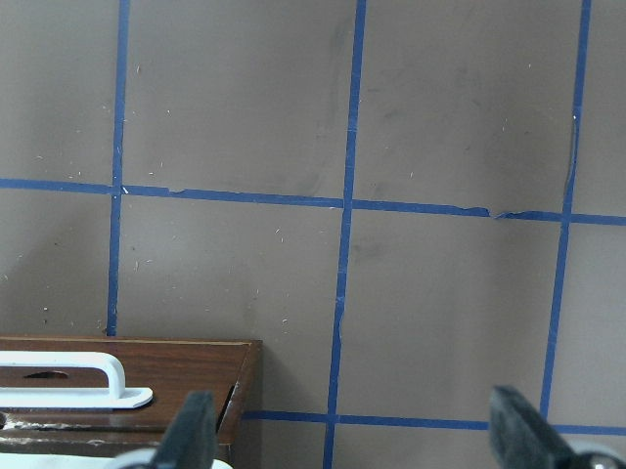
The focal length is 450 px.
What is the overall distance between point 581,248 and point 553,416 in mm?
192

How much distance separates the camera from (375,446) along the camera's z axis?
1.664 ft

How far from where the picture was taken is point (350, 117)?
477 mm

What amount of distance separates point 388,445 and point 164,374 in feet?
0.875

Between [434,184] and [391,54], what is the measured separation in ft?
0.469

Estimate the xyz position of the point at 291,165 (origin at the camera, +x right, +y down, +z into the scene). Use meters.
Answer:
(-0.023, -0.075, 0.479)

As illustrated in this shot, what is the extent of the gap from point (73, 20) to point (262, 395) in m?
0.441

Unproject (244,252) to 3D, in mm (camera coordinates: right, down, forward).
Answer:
(-75, 18, 486)

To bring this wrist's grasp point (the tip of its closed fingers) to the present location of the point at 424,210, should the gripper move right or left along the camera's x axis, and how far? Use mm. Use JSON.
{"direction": "right", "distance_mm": 106}

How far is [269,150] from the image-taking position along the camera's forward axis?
0.477 metres

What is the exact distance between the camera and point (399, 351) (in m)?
0.499

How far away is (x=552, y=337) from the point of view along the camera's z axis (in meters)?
0.502

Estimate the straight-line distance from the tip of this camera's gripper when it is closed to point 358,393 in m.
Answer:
0.362

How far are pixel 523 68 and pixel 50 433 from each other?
20.75 inches

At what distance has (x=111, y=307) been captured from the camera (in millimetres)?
487

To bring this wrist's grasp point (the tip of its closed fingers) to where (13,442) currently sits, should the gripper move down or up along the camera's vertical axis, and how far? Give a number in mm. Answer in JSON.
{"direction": "down", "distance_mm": 70}

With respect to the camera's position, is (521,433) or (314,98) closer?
(521,433)

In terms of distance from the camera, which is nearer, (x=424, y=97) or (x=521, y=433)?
(x=521, y=433)

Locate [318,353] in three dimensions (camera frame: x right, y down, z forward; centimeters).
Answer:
(0.5, 12.8, 49.7)

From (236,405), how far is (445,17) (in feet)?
1.391

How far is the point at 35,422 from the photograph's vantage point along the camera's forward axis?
11.92 inches

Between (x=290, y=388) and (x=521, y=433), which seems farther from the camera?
(x=290, y=388)

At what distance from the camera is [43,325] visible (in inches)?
19.18

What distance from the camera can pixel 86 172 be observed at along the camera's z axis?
47.5 cm

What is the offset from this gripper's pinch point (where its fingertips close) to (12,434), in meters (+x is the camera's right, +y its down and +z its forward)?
(-0.203, 0.068, 0.125)
